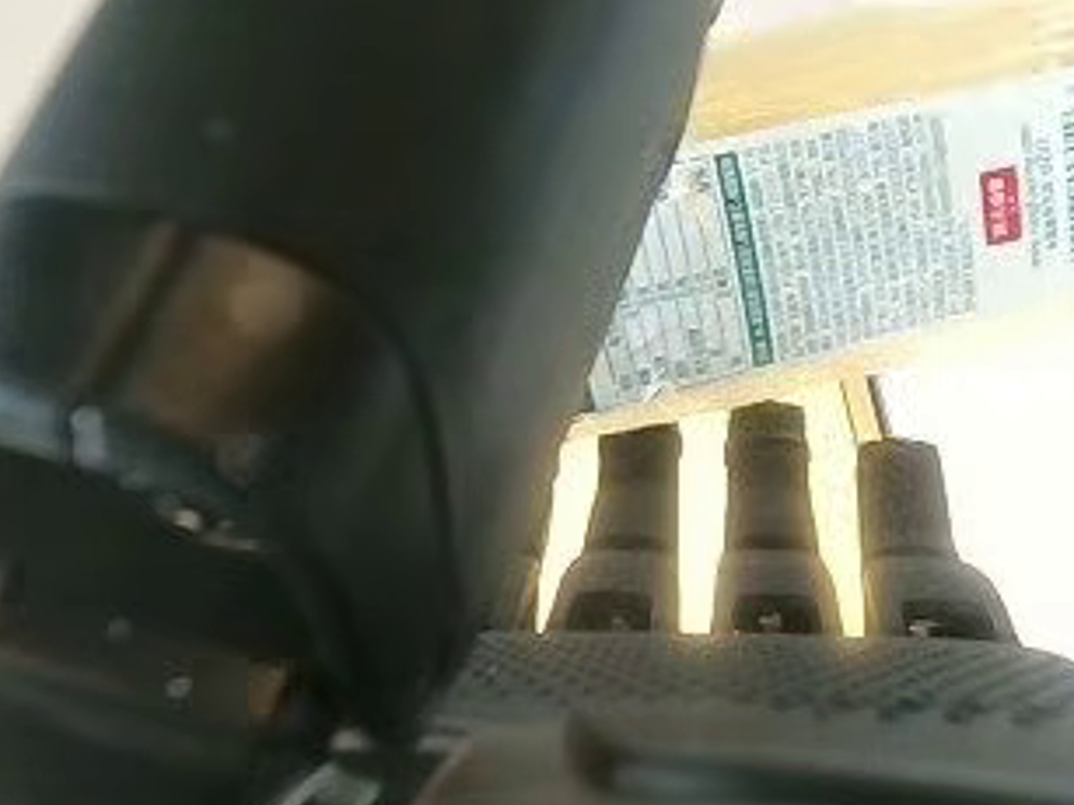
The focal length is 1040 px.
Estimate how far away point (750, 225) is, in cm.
17.2
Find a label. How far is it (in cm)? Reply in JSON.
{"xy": [809, 239], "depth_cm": 17.5}
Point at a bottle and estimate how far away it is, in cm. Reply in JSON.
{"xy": [900, 183], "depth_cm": 17.4}
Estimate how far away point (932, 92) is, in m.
0.171
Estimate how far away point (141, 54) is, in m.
0.053
